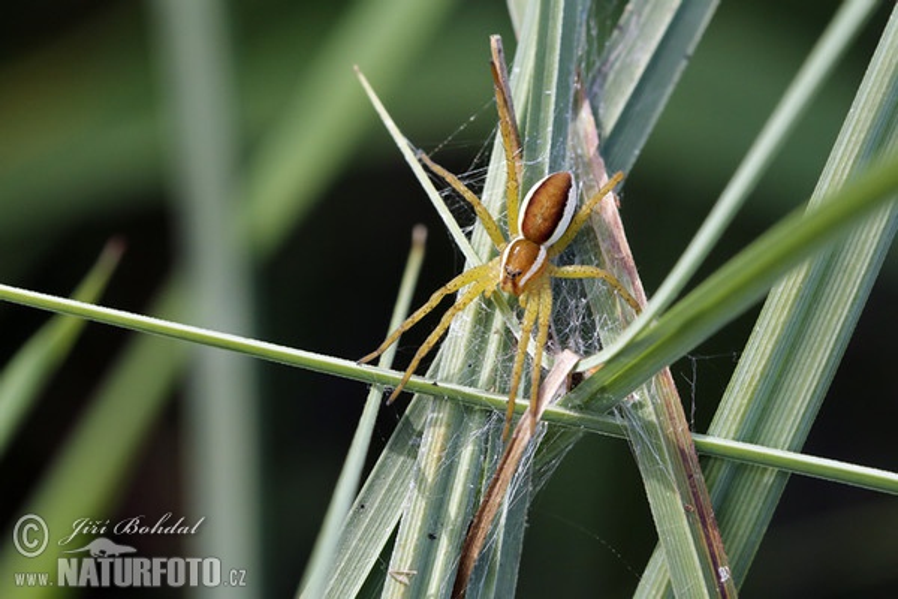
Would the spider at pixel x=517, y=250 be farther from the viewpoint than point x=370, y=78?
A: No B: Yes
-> A
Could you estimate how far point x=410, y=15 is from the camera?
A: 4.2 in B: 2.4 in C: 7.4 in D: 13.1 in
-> C
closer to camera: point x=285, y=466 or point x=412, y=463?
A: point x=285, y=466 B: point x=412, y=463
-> B
